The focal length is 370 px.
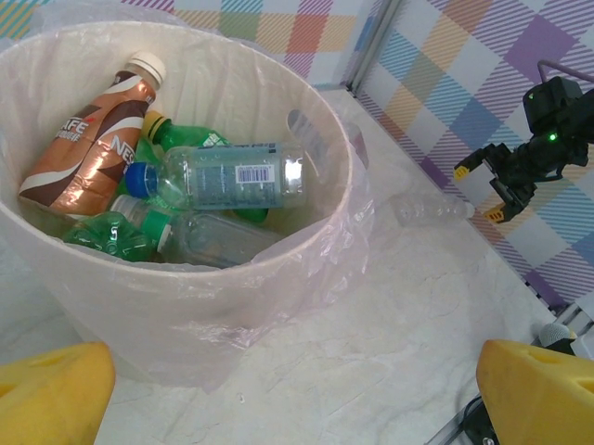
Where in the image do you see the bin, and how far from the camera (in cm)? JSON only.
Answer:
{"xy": [316, 250], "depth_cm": 22.6}

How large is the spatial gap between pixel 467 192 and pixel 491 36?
327 millimetres

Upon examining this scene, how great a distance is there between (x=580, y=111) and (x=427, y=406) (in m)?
0.44

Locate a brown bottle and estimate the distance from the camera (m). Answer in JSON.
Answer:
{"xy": [88, 139], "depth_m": 0.283}

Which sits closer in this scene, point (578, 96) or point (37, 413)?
point (37, 413)

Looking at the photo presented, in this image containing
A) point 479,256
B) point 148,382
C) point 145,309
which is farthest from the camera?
point 479,256

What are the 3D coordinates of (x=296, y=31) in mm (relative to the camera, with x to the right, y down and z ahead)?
(10, -418, 787)

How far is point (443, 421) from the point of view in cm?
49.2

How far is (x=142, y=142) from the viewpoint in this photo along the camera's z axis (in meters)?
0.37

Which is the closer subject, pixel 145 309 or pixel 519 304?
pixel 145 309

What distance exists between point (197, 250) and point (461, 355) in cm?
46.5

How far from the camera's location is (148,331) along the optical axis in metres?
0.19

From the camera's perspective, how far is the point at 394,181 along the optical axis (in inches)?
30.88

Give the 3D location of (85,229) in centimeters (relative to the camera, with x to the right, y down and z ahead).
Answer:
(-14.6, 0.4, 25.6)

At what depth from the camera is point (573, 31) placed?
61.7 cm

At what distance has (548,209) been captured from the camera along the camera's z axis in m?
0.71

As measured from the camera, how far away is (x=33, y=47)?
264mm

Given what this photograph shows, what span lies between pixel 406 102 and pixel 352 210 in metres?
0.75

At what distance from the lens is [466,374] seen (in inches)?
21.57
